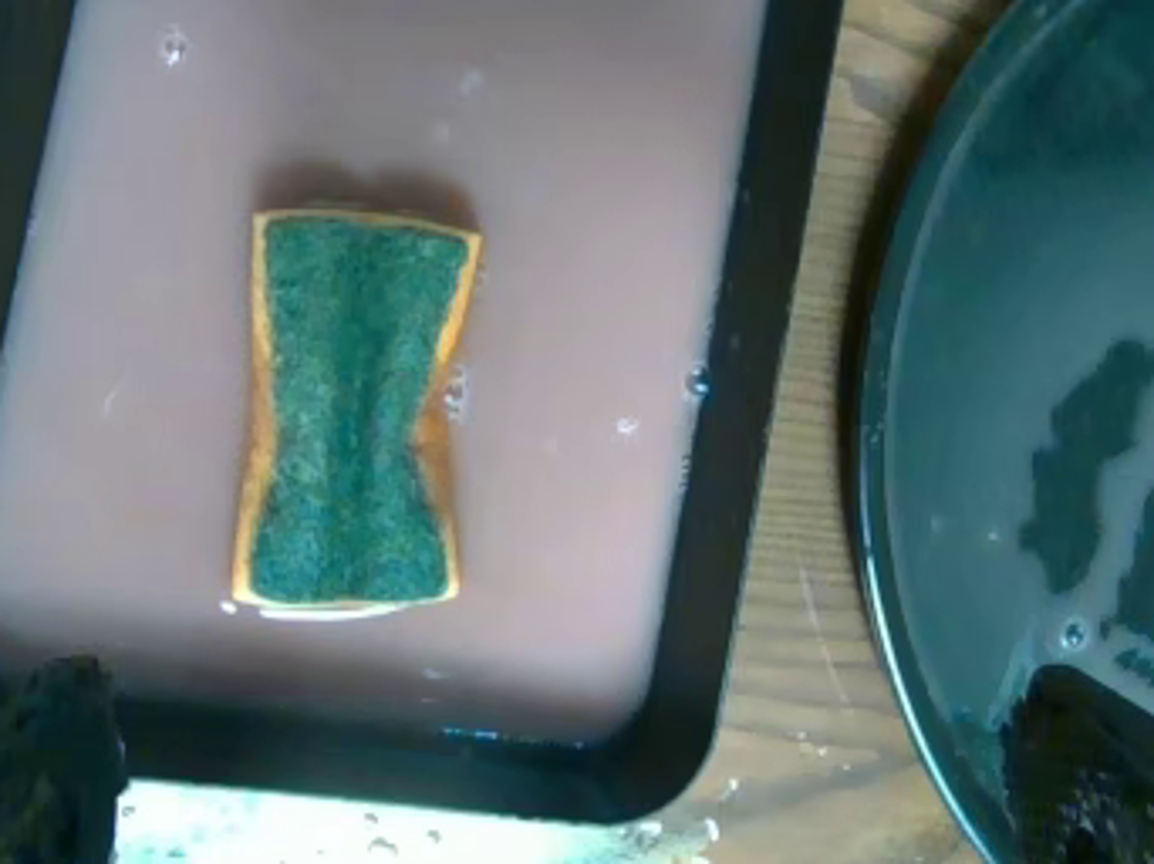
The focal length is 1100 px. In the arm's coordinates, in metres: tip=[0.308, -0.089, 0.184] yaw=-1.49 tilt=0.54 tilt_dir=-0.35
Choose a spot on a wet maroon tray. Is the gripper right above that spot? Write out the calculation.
Wet maroon tray: pixel (86, 197)
Spot straight below the gripper: (388, 499)
Gap right in the picture ≈ -0.071 m
Gap up in the picture ≈ 0.070 m
Picture right, in the arm's axes = (cos(yaw), sin(yaw)) = (cos(-1.49), sin(-1.49)) = (0.081, -0.997)
Picture up, in the arm's axes = (-sin(yaw), cos(yaw)) = (0.997, 0.081)
Move = gap right × picture right + gap up × picture up = -0.071 × (0.081, -0.997) + 0.070 × (0.997, 0.081) = (0.064, 0.076) m
Target = tip + move = (0.308, -0.089) + (0.064, 0.076) = (0.372, -0.013) m
Length of the move = √(0.064² + 0.076²) = 0.099 m
Lined up (within 0.02 m)? 0.099 ≥ 0.02, so no
